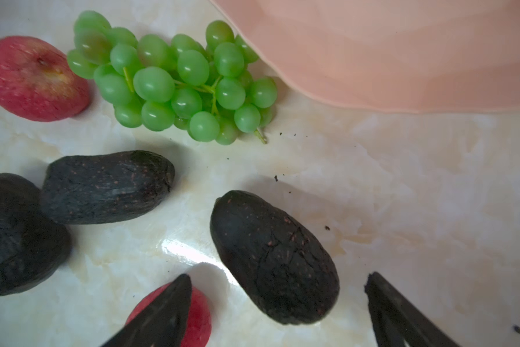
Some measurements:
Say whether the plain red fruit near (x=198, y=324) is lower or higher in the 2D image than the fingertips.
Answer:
In the 2D image, the plain red fruit near (x=198, y=324) appears lower than the fingertips.
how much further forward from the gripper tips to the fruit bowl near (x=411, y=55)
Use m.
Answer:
I'd say 0.103 metres.
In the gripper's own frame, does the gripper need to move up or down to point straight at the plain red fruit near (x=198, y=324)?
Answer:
The gripper should go down.
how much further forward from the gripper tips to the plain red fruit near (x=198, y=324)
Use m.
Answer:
I'd say 0.011 metres.
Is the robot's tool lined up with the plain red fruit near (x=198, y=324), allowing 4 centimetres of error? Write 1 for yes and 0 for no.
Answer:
0
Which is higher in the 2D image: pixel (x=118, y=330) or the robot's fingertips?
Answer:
In the 2D image, the robot's fingertips appear higher than pixel (x=118, y=330).
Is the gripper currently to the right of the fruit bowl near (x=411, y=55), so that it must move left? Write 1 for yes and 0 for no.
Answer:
0
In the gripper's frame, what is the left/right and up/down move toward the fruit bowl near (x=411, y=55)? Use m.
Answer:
Shift 0.102 metres right and 0.095 metres up.
